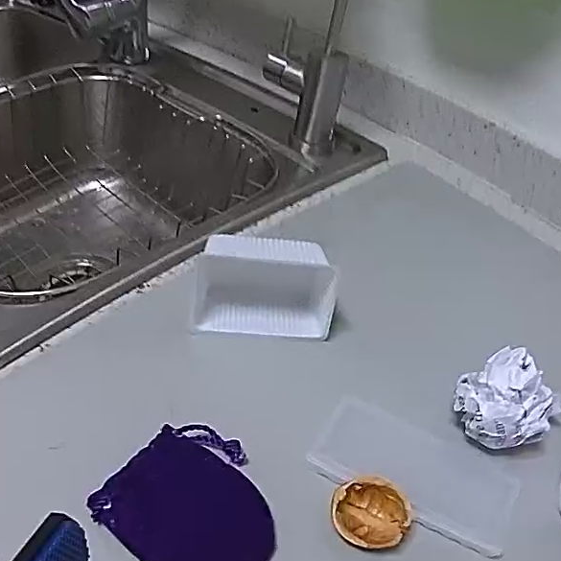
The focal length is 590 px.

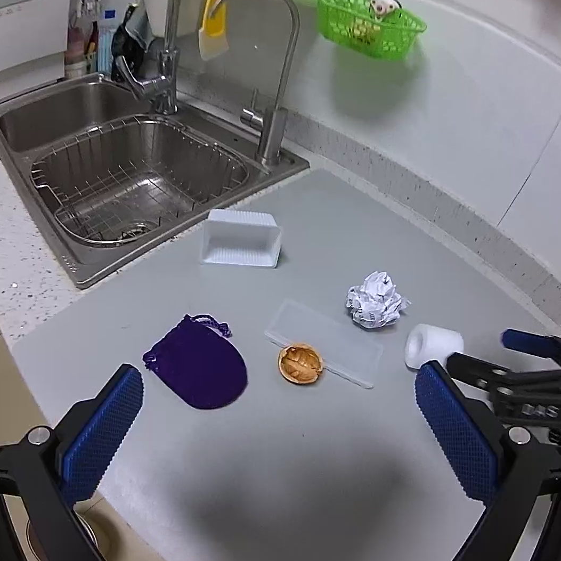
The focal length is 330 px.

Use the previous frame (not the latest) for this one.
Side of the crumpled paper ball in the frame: right.
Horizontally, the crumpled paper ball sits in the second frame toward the right.
